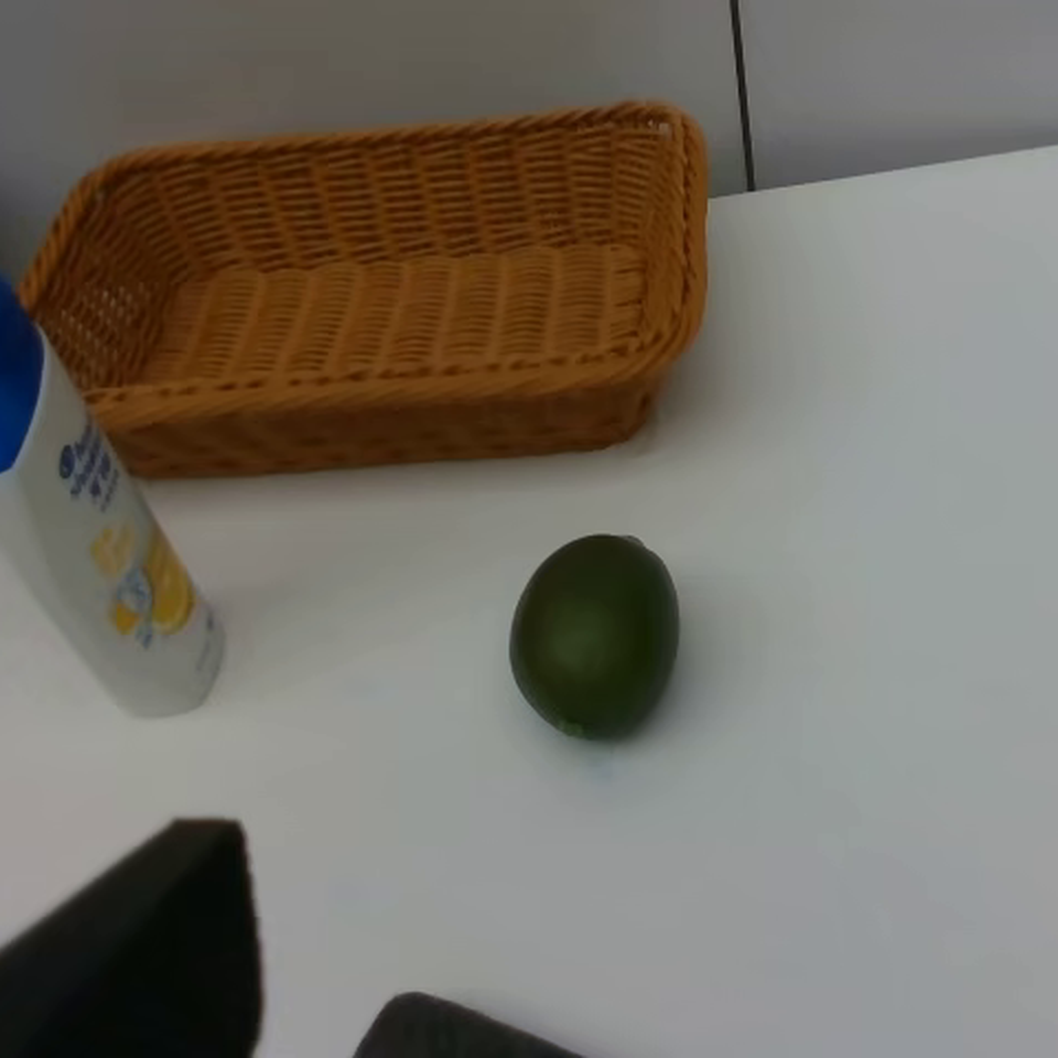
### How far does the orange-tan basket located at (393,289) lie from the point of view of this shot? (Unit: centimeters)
About 63.8 centimeters.

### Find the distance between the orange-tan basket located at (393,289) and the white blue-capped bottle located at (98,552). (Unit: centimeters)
About 25.2 centimeters.

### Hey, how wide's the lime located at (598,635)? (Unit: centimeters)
About 5.5 centimeters.

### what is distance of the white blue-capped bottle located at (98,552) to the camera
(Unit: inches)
About 16.6 inches.

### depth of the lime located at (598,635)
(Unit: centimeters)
About 43.0 centimeters.

